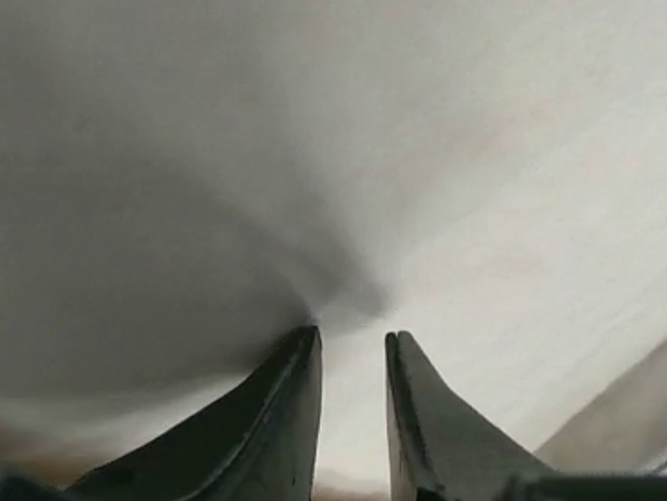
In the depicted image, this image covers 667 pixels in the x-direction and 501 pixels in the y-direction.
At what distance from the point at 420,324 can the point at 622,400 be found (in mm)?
203

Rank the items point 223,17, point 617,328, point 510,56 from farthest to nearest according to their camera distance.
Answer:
point 617,328, point 510,56, point 223,17

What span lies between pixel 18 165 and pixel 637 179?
141mm

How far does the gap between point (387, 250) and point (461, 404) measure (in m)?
0.042

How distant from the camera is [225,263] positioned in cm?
11.3

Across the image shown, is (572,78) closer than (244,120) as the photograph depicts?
No

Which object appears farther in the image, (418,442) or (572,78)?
(572,78)

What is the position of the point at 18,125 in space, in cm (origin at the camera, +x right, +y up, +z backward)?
(-3.4, 1.3, -7.8)

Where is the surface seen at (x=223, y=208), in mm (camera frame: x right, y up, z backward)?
(-16, 6, -103)

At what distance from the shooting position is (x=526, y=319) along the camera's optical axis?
0.672ft

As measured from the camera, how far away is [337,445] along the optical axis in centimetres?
20.0

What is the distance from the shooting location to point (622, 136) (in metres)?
0.150

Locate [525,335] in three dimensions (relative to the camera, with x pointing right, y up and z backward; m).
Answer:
(0.059, -0.026, -0.215)

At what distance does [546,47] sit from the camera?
11.3cm

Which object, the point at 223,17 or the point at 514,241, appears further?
the point at 514,241

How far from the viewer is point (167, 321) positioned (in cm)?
11.7

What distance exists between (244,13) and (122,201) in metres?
0.030

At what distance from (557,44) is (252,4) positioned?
58 mm

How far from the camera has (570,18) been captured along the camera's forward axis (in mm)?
111

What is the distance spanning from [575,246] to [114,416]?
0.392 feet

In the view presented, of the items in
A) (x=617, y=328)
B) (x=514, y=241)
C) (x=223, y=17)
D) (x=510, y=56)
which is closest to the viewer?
(x=223, y=17)

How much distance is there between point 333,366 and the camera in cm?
16.0

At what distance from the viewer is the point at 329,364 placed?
158mm
